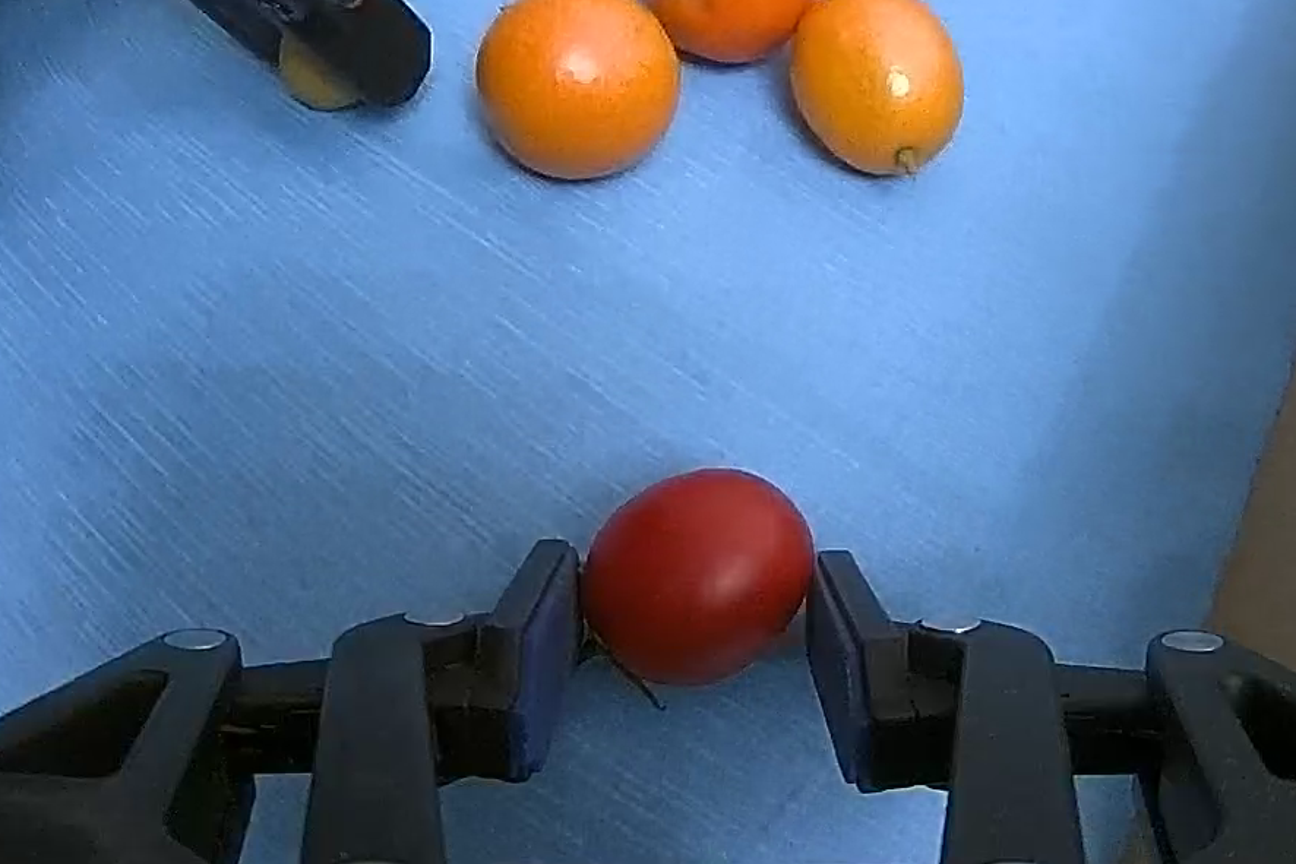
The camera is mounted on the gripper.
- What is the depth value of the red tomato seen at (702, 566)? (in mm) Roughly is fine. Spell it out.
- One hundred thirty-two millimetres.
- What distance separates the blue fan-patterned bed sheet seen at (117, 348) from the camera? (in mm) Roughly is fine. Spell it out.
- One hundred eighty millimetres.
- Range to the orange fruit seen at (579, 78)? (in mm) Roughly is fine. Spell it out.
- One hundred ninety-seven millimetres.
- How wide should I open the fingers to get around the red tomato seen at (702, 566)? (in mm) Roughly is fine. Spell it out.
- Thirty millimetres.
